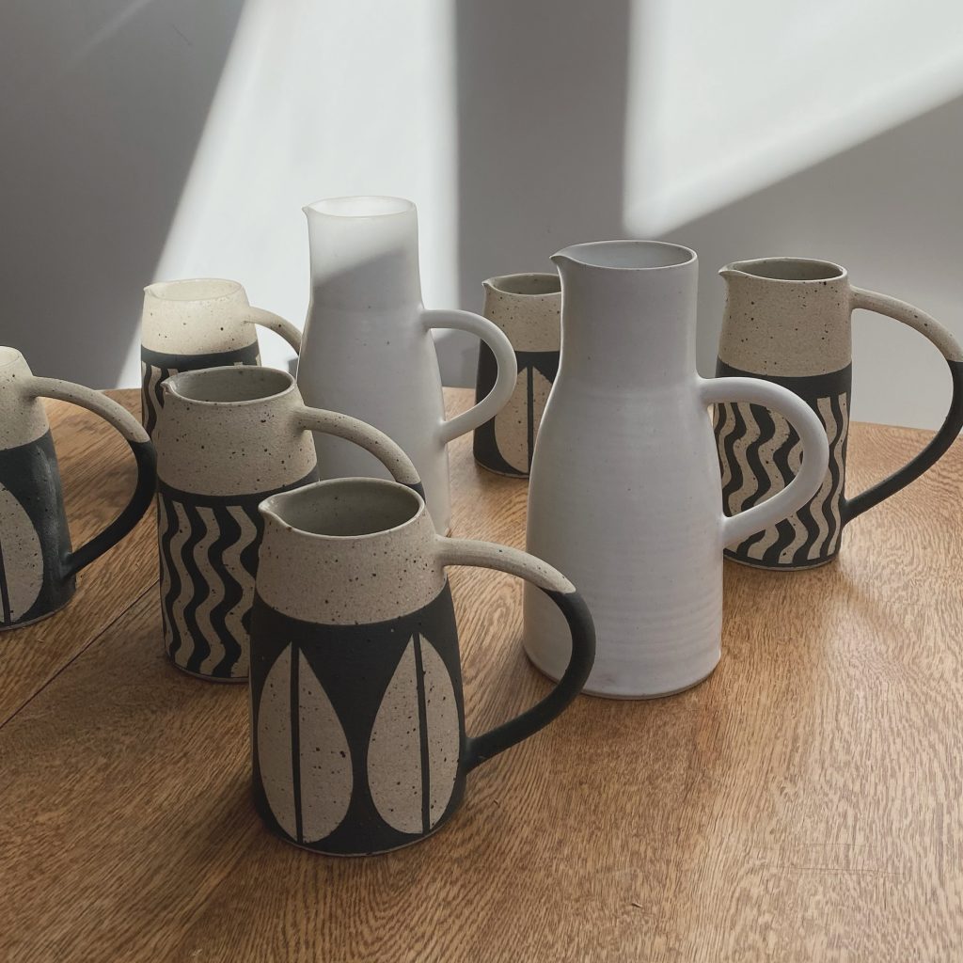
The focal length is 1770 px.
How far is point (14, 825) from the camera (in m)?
0.878
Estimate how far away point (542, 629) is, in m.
0.997
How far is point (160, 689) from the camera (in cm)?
99.5
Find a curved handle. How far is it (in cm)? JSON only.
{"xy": [571, 616], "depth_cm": 84.5}
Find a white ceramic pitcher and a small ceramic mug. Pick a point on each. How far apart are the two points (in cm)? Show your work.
White ceramic pitcher: pixel (643, 472), depth ~ 94.4 cm
Small ceramic mug: pixel (374, 667), depth ~ 82.7 cm
Gap across the image ~ 16.4 cm
Depth gap = 94.4 - 82.7 = 11.7 cm
Distance = sqrt(gap across the image**2 + depth gap**2) = sqrt(16.4**2 + 11.7**2) = 20.1 cm
